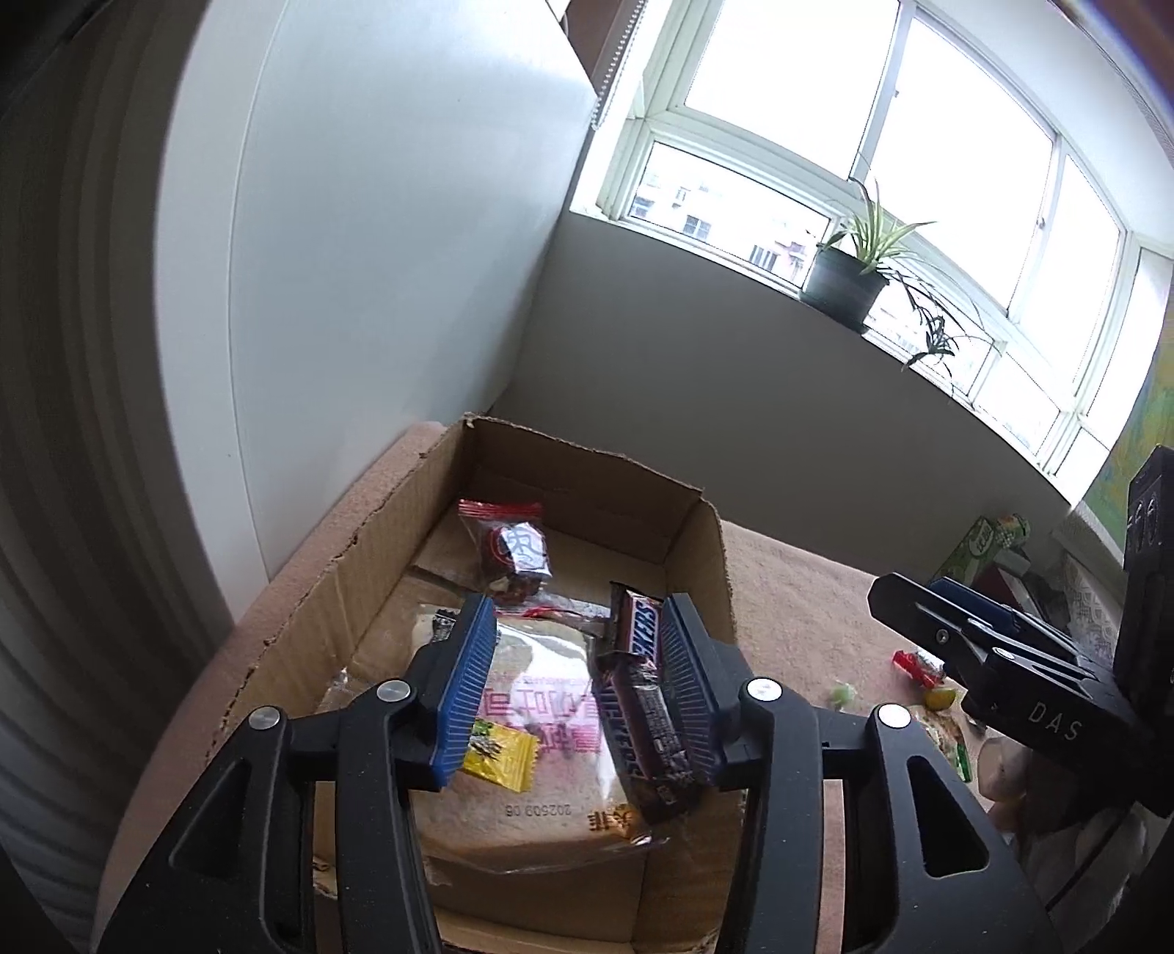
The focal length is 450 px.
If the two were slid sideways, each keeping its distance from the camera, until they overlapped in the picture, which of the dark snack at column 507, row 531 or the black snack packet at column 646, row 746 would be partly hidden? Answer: the dark snack
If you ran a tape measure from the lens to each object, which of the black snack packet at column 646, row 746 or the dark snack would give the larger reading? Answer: the dark snack
